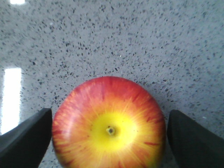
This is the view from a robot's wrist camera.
Which sits in front relative to the camera, the apple at [109, 119] or point [18, 100]? Answer in a sentence.
Answer: That would be the apple at [109, 119].
dist point [188, 79] to the apple at [109, 119]? A rough figure will do. Tell me briefly.
Answer: Estimated: 4 in.
how far point [157, 86] from point [18, 100]
A rough figure will do. Answer in a sentence.
Answer: I'd say 5 in.
i need the depth for point [146, 12]
A rough figure will do. Tell me briefly.
Answer: 7 in from the camera.
